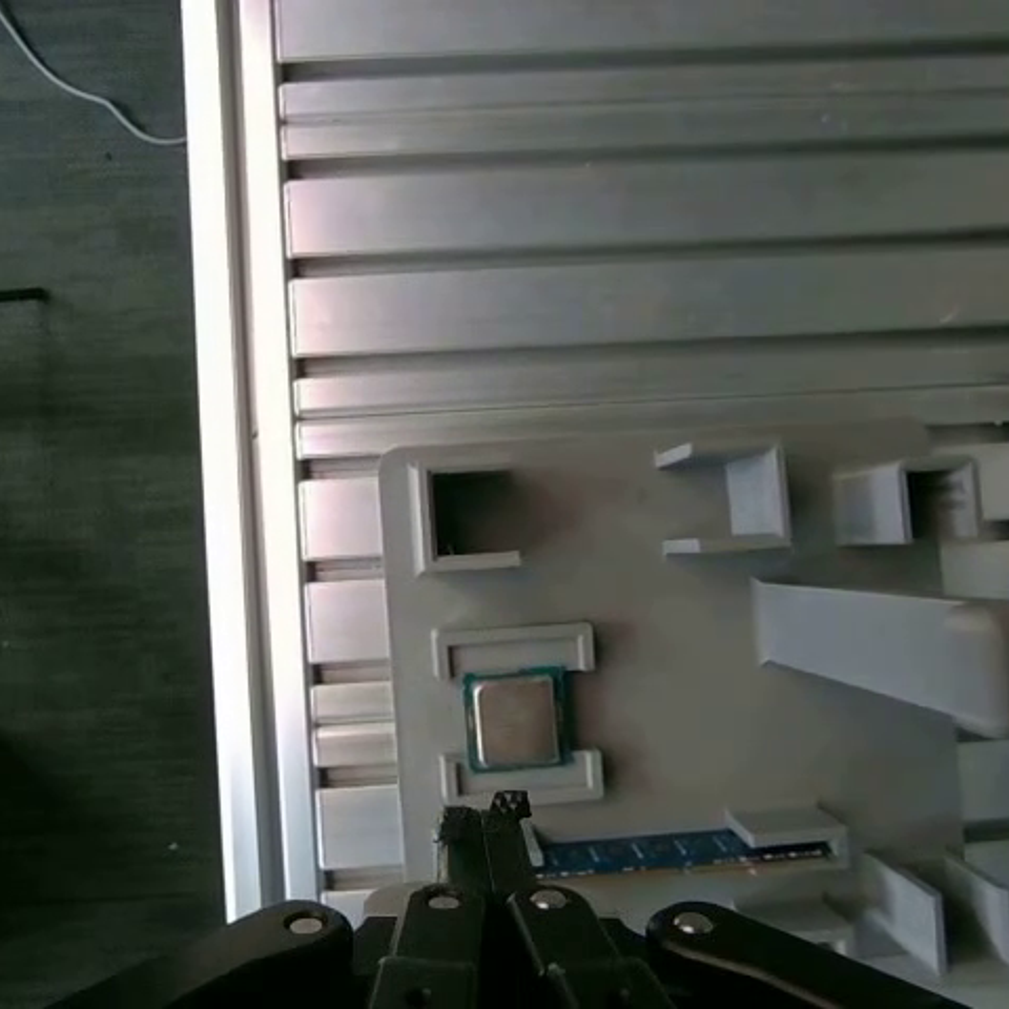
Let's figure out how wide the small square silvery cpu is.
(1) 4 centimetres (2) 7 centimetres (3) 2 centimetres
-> 1
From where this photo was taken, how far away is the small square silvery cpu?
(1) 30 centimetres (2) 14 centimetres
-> 1
